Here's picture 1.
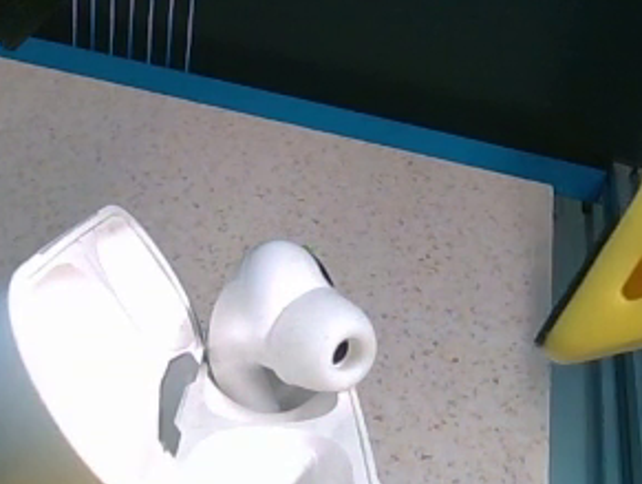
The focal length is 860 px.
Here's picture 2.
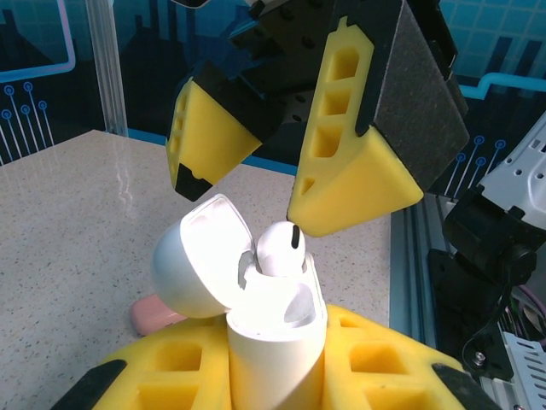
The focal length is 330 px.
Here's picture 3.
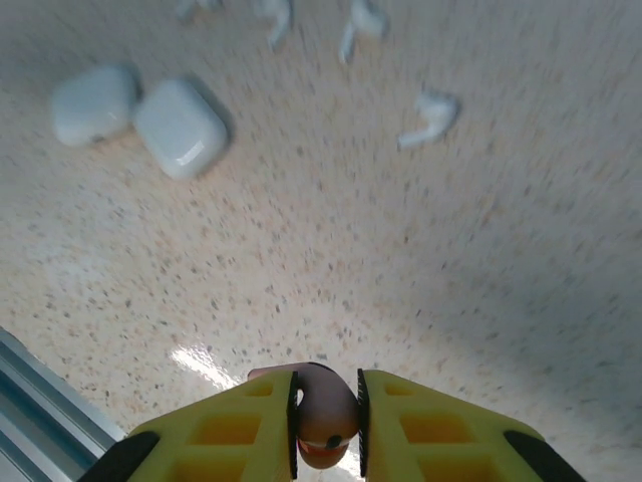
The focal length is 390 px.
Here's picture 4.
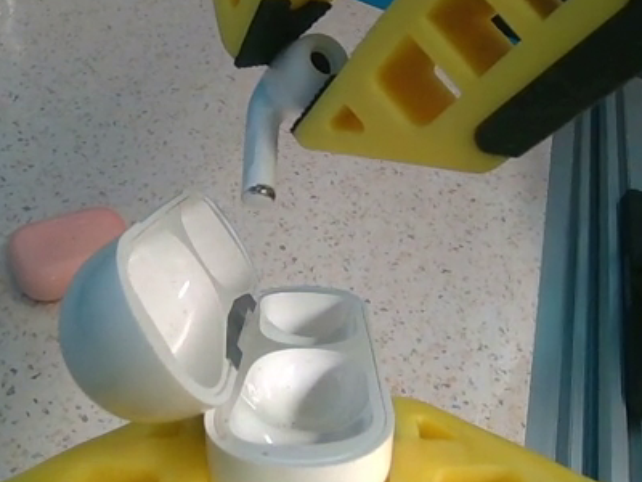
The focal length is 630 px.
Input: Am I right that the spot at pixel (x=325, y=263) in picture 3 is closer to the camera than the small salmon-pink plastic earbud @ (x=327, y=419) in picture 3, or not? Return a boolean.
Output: False
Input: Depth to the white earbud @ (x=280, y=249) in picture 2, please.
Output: Close to 0.095 meters.
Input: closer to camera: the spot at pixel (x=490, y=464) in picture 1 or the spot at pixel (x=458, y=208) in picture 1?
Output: The spot at pixel (x=490, y=464) in picture 1 is closer to the camera.
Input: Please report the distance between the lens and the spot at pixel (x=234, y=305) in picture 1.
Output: The depth is 0.085 meters.
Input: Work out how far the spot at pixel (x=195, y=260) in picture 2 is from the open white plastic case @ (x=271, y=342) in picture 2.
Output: 0.020 meters
